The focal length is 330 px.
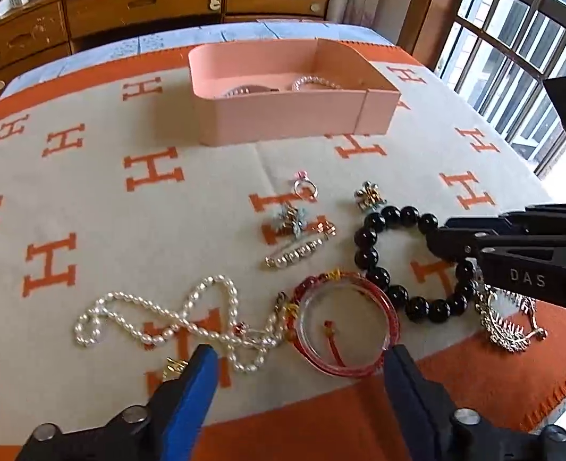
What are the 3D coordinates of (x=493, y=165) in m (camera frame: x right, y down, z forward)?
(0.231, -0.078, 0.303)

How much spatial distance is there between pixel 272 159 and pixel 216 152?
46 millimetres

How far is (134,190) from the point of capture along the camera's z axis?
0.746ft

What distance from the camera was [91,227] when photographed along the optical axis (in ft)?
0.669

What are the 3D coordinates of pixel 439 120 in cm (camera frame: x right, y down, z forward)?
(18.1, -13.5, 34.0)

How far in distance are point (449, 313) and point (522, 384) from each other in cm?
7.9

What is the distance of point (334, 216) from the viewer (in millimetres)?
228

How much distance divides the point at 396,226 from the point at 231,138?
14.7cm

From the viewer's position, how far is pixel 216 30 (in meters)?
0.457

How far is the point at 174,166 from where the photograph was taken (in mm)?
245

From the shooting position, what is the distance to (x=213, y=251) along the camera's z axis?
7.93 inches

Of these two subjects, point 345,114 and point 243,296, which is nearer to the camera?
point 243,296

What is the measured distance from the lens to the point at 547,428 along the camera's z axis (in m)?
0.053

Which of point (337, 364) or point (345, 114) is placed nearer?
point (337, 364)

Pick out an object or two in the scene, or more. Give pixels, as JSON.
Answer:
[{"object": "red bangle", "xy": [344, 323]}]

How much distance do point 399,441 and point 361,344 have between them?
6.0 cm

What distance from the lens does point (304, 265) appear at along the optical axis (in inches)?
7.94

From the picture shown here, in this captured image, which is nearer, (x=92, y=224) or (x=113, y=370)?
(x=113, y=370)
